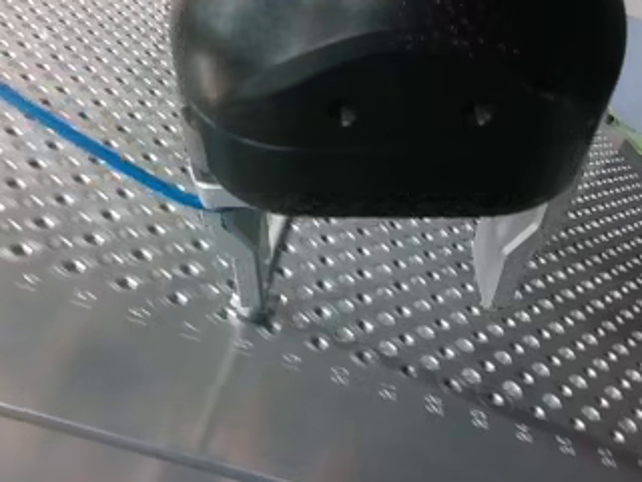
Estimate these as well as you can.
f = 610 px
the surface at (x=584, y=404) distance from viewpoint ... 27.7 centimeters
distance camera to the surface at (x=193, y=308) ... 23.9 centimeters
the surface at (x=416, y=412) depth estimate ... 23.5 centimeters
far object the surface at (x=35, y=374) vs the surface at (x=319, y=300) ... the surface at (x=319, y=300)
